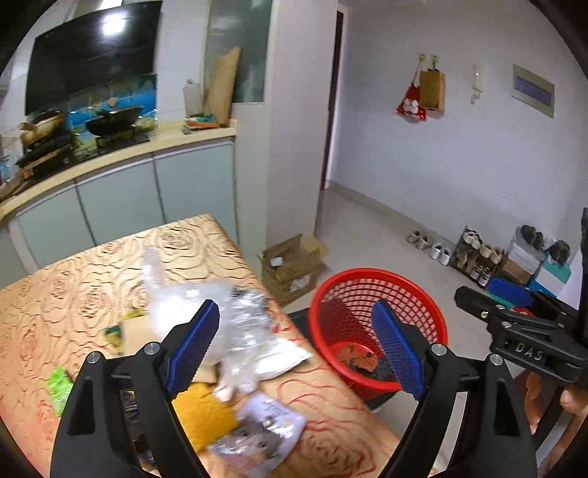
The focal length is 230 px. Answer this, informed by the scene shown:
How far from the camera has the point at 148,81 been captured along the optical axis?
87.3 cm

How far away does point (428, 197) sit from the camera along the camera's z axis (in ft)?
5.434

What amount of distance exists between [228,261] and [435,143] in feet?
6.030

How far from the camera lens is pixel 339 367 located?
21.7 centimetres

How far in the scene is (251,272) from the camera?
0.328 m

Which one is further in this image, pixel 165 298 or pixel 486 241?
pixel 486 241

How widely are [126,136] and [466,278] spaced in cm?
236.0

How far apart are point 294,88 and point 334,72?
1.524 metres

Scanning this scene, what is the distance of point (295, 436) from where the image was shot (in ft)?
0.440

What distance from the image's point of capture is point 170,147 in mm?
783

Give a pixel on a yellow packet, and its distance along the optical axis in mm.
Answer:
[200, 412], 134 mm

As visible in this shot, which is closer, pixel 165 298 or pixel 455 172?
pixel 165 298

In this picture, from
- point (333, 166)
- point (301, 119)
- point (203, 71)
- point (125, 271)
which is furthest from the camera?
point (333, 166)

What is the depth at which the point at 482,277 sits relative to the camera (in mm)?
1221

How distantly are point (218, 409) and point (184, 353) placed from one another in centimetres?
11.7

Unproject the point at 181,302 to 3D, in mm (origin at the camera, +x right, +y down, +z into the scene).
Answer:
(-85, 44, 153)

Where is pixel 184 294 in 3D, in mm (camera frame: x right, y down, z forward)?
(-83, 38, 156)

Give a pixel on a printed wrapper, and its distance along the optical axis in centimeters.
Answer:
(257, 438), 12.9 centimeters

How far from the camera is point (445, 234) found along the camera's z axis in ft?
5.346
